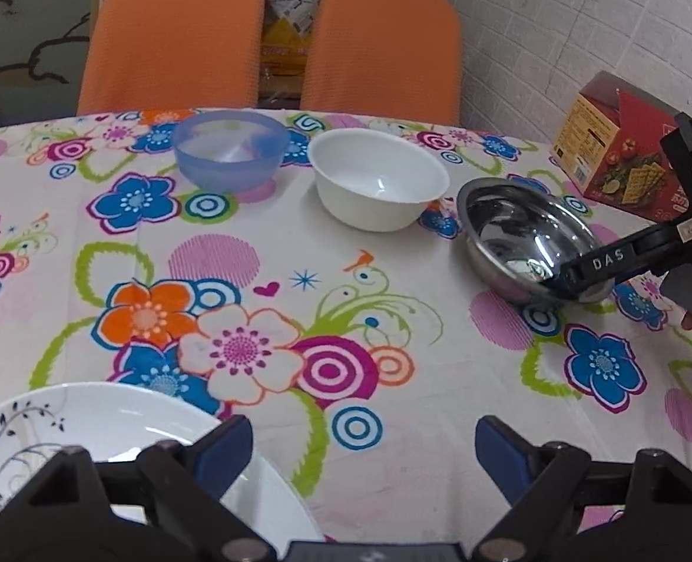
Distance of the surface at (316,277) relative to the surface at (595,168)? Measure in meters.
About 0.411 m
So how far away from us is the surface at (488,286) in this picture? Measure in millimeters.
About 326 mm
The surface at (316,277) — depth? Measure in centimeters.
About 30.2 cm
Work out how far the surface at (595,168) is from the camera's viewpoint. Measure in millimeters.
About 486 mm
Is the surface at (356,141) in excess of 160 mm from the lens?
Yes
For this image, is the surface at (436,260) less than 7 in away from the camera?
No
